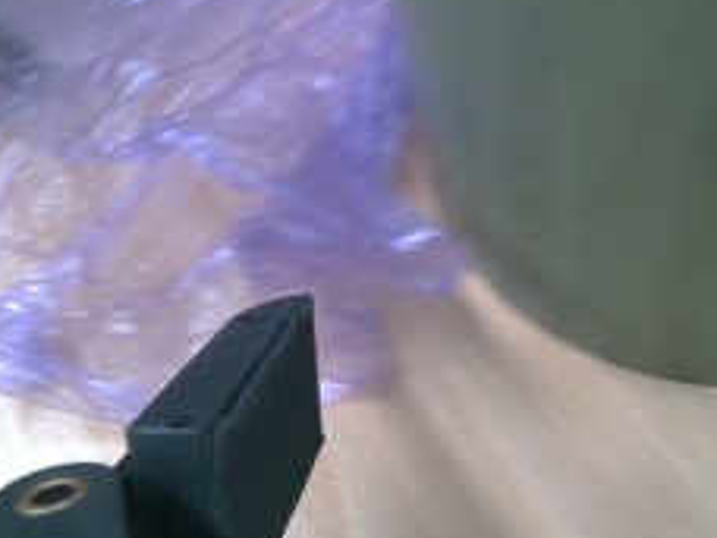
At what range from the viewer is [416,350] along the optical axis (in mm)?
177

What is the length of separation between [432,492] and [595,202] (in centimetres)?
7.4

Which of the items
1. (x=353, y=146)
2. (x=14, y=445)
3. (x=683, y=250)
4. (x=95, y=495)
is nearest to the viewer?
(x=95, y=495)

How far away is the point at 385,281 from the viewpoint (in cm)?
19.2

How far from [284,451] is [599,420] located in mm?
97

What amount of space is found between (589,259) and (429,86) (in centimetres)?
5.2

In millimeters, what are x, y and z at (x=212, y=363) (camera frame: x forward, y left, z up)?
(84, 17, -11)

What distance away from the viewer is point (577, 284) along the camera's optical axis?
14.9cm

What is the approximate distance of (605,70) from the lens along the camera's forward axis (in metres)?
0.10

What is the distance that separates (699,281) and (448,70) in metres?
0.07

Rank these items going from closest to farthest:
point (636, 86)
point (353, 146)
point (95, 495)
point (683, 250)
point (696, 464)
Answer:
point (95, 495)
point (636, 86)
point (683, 250)
point (696, 464)
point (353, 146)

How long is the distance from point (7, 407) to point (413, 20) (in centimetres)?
13.6

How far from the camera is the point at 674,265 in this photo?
0.413 ft

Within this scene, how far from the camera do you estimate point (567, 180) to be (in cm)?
12.7

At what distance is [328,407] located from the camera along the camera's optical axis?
0.17 metres

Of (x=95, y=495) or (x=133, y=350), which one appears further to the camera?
(x=133, y=350)

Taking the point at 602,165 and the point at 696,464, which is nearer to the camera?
the point at 602,165

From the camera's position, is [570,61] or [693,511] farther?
[693,511]

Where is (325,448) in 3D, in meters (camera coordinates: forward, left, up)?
(0.164, 0.007, -0.042)

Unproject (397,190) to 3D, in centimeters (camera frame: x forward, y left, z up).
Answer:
(21.1, -1.3, 2.4)

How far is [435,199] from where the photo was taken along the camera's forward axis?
203mm

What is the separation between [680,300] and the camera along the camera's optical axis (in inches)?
5.24

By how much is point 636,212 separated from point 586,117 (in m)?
0.02
